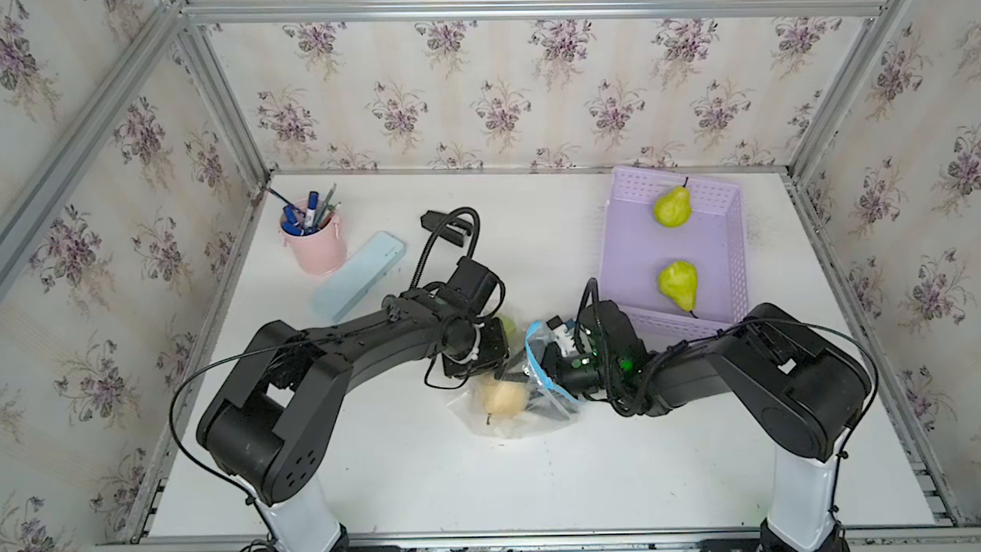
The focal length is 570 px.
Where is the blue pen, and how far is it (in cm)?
(313, 197), 101.6 cm
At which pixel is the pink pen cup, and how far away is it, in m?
(321, 250), 1.057 m
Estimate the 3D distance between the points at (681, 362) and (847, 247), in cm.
68.8
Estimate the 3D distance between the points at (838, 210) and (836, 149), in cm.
12.8
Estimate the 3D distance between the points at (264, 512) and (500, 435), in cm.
37.3
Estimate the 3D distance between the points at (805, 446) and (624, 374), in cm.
28.9
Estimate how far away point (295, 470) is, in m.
0.467
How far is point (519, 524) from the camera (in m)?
0.791
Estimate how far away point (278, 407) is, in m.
0.502
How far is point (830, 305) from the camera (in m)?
1.039
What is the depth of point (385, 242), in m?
1.094
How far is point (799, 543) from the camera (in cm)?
62.9
